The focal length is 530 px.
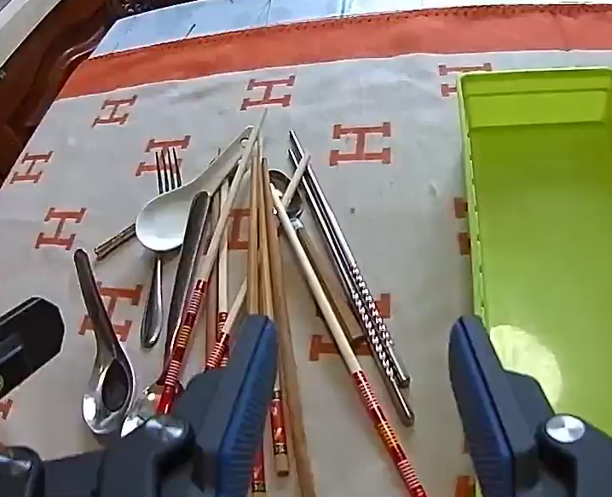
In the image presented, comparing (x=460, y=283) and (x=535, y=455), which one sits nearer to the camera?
(x=535, y=455)

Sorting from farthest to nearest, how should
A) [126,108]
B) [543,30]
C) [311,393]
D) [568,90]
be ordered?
[126,108] → [543,30] → [568,90] → [311,393]

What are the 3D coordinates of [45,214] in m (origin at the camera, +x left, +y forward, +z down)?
(0.243, 0.443, -0.026)

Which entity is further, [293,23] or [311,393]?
[293,23]

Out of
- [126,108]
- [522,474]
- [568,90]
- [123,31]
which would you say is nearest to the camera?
[522,474]

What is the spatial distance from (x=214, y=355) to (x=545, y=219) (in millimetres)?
223

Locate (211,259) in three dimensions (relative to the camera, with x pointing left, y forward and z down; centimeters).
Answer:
(6.3, 34.6, 0.8)

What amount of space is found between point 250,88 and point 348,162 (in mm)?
146

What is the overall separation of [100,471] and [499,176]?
1.053 feet

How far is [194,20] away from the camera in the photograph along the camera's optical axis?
0.589m

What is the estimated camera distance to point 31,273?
1.330 ft

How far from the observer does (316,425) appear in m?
0.278

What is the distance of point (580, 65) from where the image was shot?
380 mm

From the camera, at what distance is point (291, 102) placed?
44.0cm

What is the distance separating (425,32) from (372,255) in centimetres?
24.9

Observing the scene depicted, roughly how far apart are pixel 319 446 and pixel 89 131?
0.397 m

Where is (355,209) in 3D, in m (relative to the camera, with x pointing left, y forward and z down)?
(-0.034, 0.356, -0.027)

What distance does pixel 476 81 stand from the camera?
1.102ft

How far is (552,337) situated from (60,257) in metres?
0.371

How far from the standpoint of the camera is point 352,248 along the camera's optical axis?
33.8 cm

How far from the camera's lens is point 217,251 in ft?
1.186

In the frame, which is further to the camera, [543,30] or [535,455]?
[543,30]

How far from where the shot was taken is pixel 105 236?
1.332ft
